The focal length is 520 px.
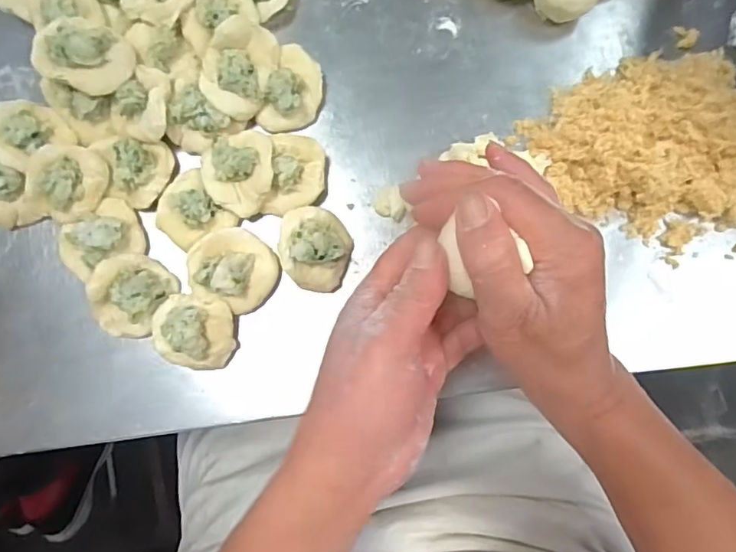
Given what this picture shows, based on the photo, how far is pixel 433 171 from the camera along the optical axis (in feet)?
0.984

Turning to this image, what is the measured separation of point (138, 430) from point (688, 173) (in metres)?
0.434

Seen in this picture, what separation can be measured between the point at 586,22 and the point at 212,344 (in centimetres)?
36.3

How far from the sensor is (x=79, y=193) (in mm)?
356

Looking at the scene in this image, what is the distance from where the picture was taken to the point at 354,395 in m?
0.229

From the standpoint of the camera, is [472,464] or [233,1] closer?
[233,1]

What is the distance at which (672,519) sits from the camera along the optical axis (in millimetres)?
270

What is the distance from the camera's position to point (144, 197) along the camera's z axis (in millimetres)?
367

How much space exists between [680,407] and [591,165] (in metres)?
1.045

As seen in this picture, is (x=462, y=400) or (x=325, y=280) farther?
(x=462, y=400)

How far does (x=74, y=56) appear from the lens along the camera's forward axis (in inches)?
13.25

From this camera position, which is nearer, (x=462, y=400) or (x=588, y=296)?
(x=588, y=296)

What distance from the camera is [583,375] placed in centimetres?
26.1

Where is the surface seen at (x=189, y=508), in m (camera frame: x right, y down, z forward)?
(-0.166, 0.217, 0.490)

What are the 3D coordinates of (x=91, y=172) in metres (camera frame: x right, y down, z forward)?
(-0.188, -0.070, 0.357)

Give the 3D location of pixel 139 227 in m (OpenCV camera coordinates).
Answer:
(-0.163, -0.035, 0.376)

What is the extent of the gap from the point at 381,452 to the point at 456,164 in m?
0.163

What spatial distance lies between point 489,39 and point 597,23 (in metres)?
0.083

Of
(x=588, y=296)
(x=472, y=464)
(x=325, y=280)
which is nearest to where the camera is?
(x=588, y=296)

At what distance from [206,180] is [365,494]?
0.758ft

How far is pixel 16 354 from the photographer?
380mm

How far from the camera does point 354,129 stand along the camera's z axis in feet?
1.288

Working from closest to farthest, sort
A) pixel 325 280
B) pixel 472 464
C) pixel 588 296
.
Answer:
pixel 588 296 → pixel 325 280 → pixel 472 464
